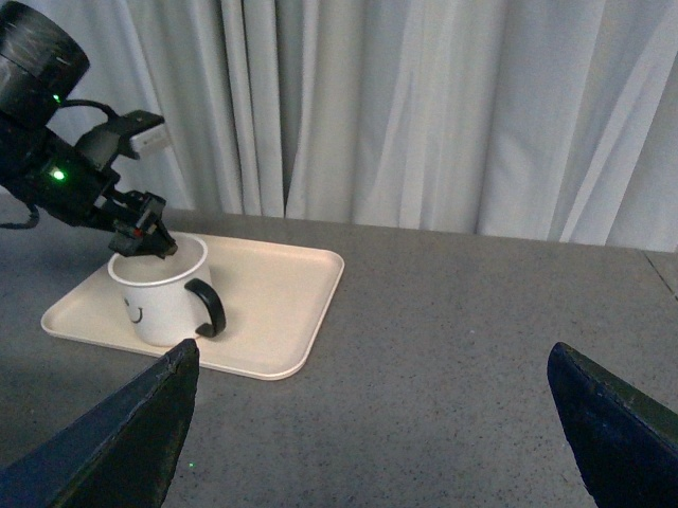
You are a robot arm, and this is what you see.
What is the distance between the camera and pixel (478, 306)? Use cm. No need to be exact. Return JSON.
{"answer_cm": 49}
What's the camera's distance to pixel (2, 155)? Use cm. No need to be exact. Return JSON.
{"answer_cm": 32}
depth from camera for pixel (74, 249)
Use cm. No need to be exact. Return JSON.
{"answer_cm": 62}
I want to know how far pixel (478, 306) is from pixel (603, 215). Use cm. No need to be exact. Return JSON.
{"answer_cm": 24}
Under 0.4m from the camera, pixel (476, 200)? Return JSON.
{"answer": false}
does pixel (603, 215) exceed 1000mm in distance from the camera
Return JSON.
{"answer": false}
